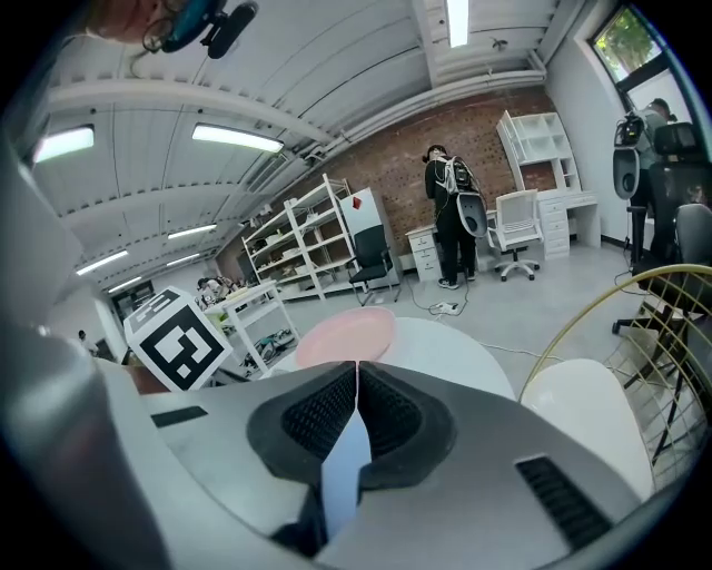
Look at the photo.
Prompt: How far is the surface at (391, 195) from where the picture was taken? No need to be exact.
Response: 2.6 m

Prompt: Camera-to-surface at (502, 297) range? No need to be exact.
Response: 1.3 m

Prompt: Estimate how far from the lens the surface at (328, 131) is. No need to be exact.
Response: 2.4 m

